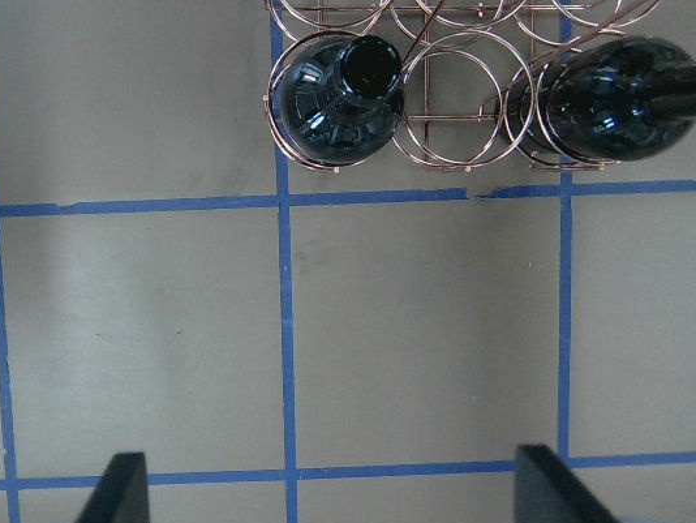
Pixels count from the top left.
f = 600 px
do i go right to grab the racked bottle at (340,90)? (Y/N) Y
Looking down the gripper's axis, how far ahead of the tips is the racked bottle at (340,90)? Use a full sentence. Only counting the approach direction, the racked bottle at (340,90) is forward of the fingertip plane by 10.1 centimeters.
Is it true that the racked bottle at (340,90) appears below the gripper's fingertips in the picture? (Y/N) N.
